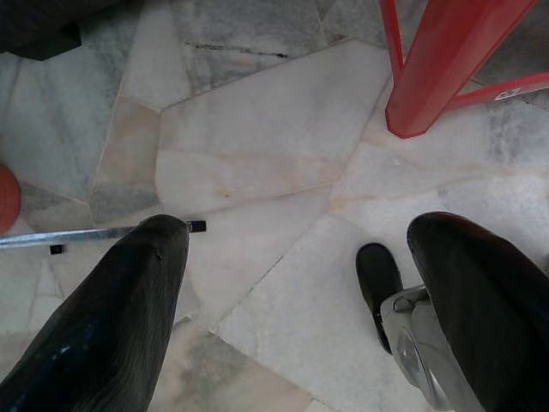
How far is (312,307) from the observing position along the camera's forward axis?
2.082 ft

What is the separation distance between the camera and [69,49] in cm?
76.0

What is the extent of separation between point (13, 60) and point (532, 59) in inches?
41.88

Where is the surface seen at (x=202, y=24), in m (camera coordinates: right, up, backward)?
(-0.154, 0.365, -0.695)

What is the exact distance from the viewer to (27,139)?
0.786 metres

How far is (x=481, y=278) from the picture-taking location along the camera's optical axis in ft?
0.229

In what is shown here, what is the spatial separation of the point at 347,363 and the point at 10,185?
798mm

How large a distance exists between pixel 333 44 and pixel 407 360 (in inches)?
21.18

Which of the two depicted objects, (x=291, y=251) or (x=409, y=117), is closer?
(x=409, y=117)

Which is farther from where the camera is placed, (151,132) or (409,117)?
(151,132)

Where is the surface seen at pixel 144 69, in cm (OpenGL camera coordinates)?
(-28.1, 28.4, -72.0)

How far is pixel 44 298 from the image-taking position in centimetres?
76.2

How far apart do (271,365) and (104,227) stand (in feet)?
1.450

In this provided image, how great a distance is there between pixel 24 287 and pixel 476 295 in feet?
3.107

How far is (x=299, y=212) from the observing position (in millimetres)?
646

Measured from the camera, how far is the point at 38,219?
30.37 inches

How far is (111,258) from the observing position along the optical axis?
0.070 meters

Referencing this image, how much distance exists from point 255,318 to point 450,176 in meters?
0.433

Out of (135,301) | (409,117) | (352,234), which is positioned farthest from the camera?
(352,234)

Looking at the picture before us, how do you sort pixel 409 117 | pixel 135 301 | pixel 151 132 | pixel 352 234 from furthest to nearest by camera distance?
1. pixel 151 132
2. pixel 352 234
3. pixel 409 117
4. pixel 135 301

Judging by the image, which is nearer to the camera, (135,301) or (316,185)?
(135,301)

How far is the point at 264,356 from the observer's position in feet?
2.131

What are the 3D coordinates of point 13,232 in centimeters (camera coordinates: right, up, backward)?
(-60.5, -5.8, -78.6)
